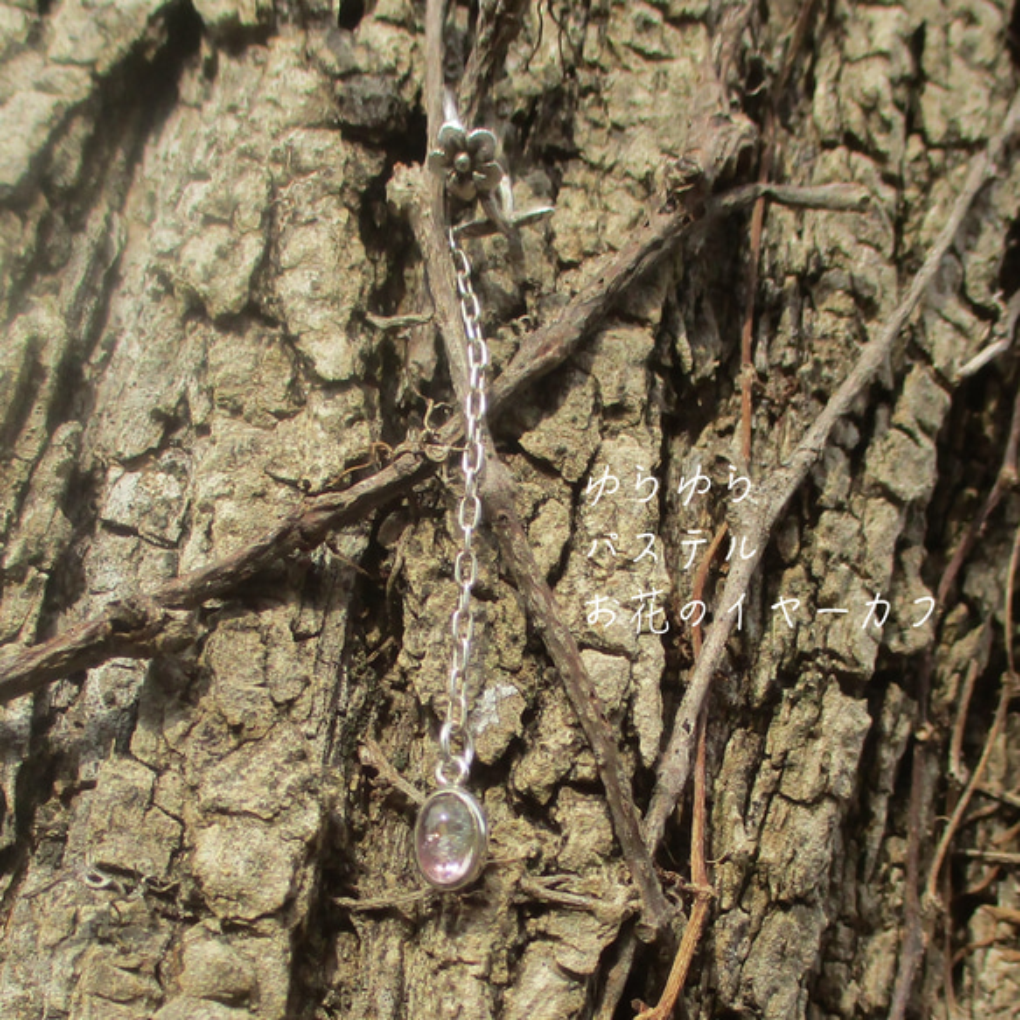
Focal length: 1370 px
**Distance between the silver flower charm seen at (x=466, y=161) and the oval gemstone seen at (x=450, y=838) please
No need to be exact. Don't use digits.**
Five centimetres.

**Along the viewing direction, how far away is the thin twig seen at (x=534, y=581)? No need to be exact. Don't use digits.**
Ten centimetres.

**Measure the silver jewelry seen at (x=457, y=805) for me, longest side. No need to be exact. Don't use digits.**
Six centimetres.

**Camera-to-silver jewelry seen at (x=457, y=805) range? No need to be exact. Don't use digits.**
Ten centimetres.

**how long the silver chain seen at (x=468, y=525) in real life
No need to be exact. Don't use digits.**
Four centimetres.

